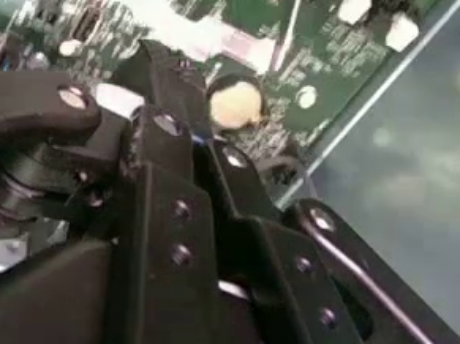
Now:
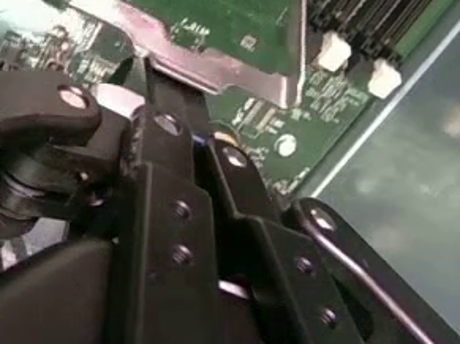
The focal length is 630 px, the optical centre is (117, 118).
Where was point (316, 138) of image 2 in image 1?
[335, 90]
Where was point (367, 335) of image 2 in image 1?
on the gripper
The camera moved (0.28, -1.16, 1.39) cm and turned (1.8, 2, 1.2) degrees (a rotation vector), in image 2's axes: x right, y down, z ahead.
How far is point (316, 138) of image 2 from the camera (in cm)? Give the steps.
Same point in image 1: (335, 90)
Lens distortion: small
With the camera's turn undone = (335, 90) rotated by (-1.8, -2, -1.2) degrees = (310, 106)
Parallax in y = 106 − 138 = -32 px
Pixels from centre = 106 − 118 = -12 px
Depth = (focal length × move down − pixels from centre × move ahead) / parallax = (630 × (-1.16) − (-12) × 1.39) / (-32) = (-730.8 − (-16.68)) / (-32) = -714.12 / (-32) = 22.3 cm
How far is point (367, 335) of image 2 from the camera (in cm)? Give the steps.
Same point in image 1: it moves with the camera, so can't triangulate
Depth by eye ≈ 10.3 cm
